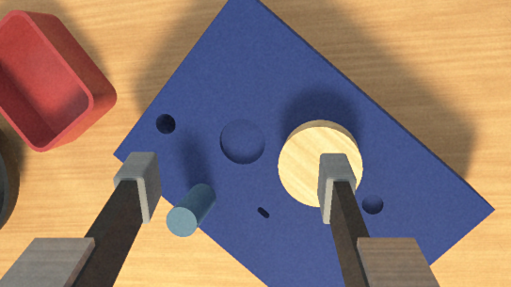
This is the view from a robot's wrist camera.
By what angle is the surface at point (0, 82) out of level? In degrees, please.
Approximately 90 degrees
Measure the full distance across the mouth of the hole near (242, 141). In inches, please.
Approximately 1.1 inches
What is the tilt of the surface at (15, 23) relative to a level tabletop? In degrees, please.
Approximately 90 degrees
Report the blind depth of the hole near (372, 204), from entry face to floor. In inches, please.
Approximately 0.2 inches
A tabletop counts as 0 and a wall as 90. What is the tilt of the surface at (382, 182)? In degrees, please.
Approximately 0 degrees
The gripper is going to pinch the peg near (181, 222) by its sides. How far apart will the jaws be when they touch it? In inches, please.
Approximately 0.7 inches
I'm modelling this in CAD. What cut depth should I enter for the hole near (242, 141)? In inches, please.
Approximately 0.2 inches
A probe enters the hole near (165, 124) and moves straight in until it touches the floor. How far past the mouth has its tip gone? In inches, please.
Approximately 0.8 inches
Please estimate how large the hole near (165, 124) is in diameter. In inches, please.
Approximately 0.5 inches
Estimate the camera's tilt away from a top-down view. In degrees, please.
Approximately 18 degrees
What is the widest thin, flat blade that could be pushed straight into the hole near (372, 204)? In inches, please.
Approximately 0.5 inches
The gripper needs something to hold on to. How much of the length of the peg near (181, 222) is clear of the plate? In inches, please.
Approximately 1.4 inches
